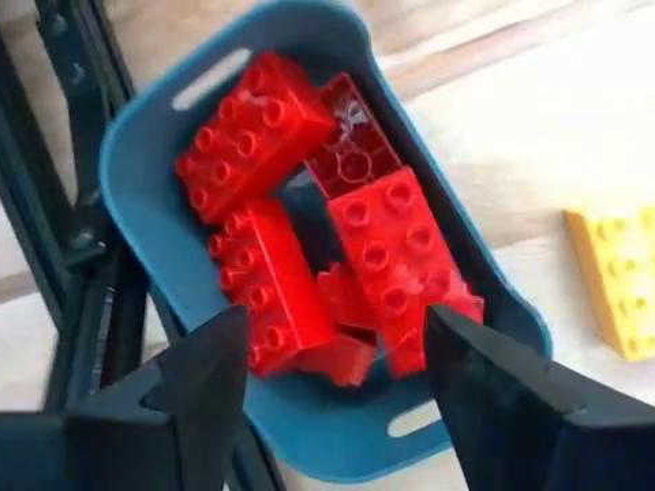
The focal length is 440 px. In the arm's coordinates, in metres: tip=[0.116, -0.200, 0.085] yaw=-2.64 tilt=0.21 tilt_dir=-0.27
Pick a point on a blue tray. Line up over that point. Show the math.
Blue tray: pixel (141, 205)
Going straight down, the gripper lands at: (349, 277)
Error right in the picture: about -0.076 m
Error up in the picture: about 0.025 m
Picture right, in the arm's axes = (cos(yaw), sin(yaw)) = (cos(-2.64), sin(-2.64)) = (-0.877, -0.481)
Picture up, in the arm's axes = (-sin(yaw), cos(yaw)) = (0.481, -0.877)
Move = error right * picture right + error up * picture up = -0.076 * (-0.877, -0.481) + 0.025 * (0.481, -0.877) = (0.079, 0.015) m
Goal = tip + move = (0.116, -0.200) + (0.079, 0.015) = (0.195, -0.185) m
Distance to move = sqrt(0.079^2 + 0.015^2) = 0.080 m
Lined up before the move (within 0.02 m)? 0.080 >= 0.02, so no
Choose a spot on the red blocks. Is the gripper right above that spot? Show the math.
Red blocks: pixel (377, 257)
Going straight down, the gripper lands at: (349, 277)
Error right in the picture: about 0.009 m
Error up in the picture: about 0.008 m
Picture right, in the arm's axes = (cos(yaw), sin(yaw)) = (cos(-2.64), sin(-2.64)) = (-0.877, -0.481)
Picture up, in the arm's axes = (-sin(yaw), cos(yaw)) = (0.481, -0.877)
Move = error right * picture right + error up * picture up = 0.009 * (-0.877, -0.481) + 0.008 * (0.481, -0.877) = (-0.004, -0.011) m
Goal = tip + move = (0.116, -0.200) + (-0.004, -0.011) = (0.112, -0.211) m
Distance to move = sqrt((-0.004)^2 + (-0.011)^2) = 0.012 m
Lined up (within 0.02 m)? 0.012 < 0.02, so yes
